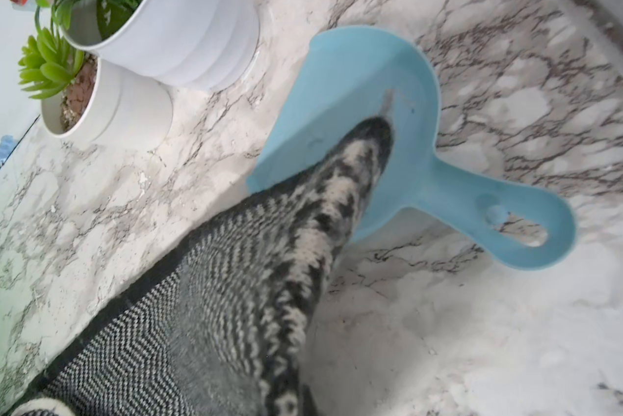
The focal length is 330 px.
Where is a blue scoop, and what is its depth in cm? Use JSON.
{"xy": [364, 68], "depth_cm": 23.7}
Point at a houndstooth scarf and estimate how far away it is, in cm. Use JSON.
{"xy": [125, 376], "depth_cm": 33.3}
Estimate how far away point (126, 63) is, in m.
0.236
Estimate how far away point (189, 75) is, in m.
0.263
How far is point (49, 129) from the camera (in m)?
0.293
